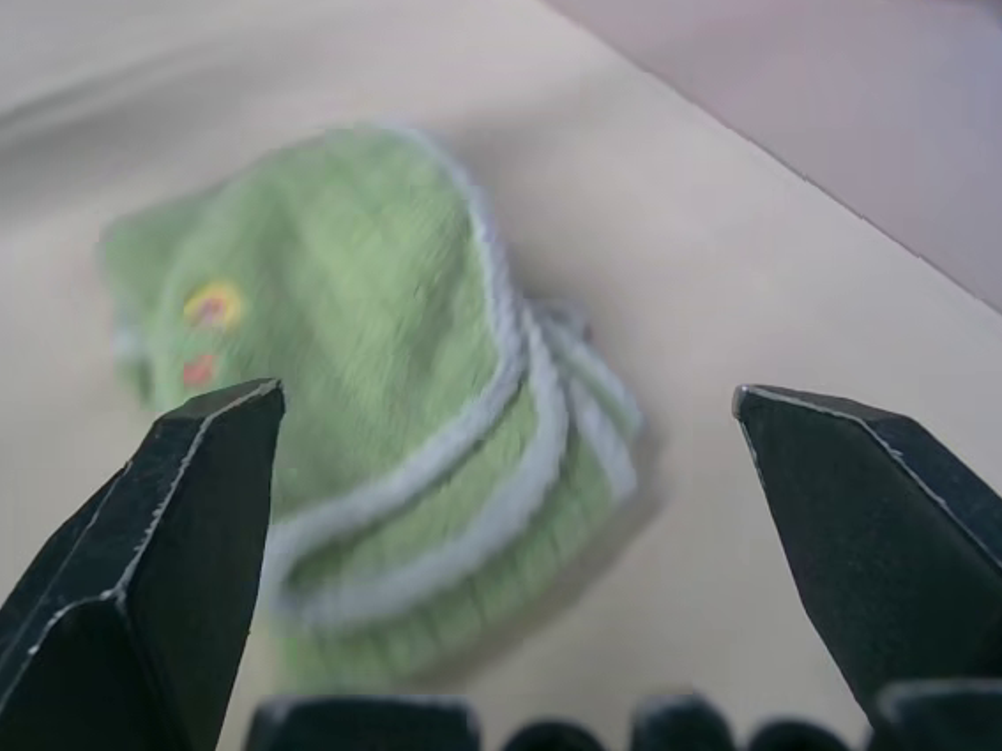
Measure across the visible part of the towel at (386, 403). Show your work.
Real size ≈ 14.5 cm
Edge pixels: (258, 165), (502, 618)
Size in the image = √((502 − 258)² + (618 − 165)²) = 515 px
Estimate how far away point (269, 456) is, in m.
0.095
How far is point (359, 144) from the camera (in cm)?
21.1
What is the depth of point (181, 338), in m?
0.187
